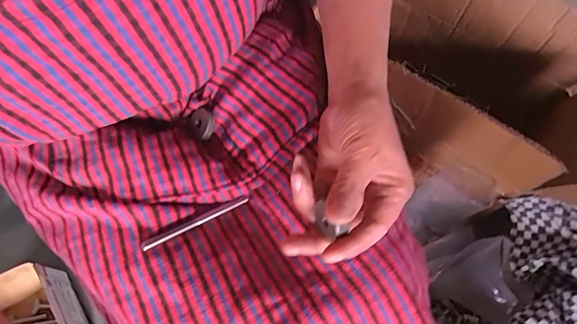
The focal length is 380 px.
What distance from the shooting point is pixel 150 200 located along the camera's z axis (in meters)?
0.298

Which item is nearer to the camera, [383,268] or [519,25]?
[383,268]

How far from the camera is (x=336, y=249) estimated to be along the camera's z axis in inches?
9.39

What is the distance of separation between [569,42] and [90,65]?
0.634 metres

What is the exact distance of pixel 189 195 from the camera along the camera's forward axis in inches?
12.10

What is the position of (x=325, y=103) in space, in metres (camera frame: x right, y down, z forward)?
(0.032, -0.050, 0.329)

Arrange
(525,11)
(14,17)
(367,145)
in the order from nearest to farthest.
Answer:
(14,17) < (367,145) < (525,11)

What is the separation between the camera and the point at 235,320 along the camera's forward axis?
0.263 m

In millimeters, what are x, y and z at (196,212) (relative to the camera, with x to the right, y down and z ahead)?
(-75, 41, 311)

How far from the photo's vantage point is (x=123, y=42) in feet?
0.699

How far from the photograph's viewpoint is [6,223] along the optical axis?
0.701m

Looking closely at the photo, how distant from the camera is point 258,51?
1.107 ft

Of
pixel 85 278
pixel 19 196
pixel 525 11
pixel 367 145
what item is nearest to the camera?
pixel 367 145

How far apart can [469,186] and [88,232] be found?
1.587ft

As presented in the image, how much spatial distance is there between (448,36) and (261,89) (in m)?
0.482

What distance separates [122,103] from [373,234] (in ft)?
0.612

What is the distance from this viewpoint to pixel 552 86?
24.14 inches

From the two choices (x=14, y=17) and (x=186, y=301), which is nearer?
(x=14, y=17)

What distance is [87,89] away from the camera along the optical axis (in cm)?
23.3

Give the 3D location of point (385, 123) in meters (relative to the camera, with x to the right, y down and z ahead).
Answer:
(0.067, -0.027, 0.264)

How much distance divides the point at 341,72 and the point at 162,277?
0.206 meters

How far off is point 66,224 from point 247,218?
0.145m

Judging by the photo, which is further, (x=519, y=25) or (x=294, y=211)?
(x=519, y=25)
